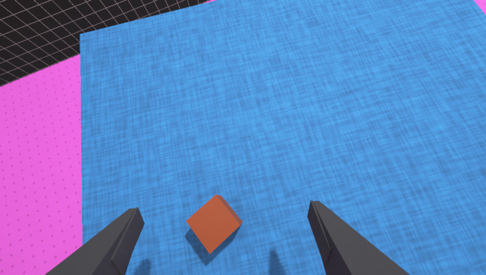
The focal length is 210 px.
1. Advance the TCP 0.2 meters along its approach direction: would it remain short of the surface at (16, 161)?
No
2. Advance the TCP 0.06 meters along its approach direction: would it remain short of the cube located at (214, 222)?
No
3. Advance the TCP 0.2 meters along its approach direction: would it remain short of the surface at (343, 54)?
No
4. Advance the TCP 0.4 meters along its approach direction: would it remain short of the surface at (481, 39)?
No
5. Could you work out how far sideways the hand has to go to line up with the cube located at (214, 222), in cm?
left 1.2
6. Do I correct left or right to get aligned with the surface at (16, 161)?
left
